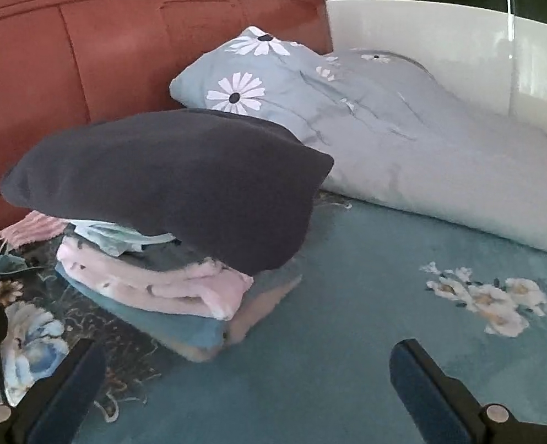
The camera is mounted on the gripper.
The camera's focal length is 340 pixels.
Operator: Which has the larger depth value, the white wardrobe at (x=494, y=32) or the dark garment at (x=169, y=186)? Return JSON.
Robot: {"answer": "white wardrobe"}
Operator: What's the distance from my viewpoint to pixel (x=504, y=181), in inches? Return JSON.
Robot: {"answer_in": 23.6}
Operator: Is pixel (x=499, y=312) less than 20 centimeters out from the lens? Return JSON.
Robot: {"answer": false}
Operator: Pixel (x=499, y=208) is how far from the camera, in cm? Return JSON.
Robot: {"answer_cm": 52.7}
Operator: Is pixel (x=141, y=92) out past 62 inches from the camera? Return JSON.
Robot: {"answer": false}
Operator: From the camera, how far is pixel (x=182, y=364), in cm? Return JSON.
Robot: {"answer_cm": 35.2}
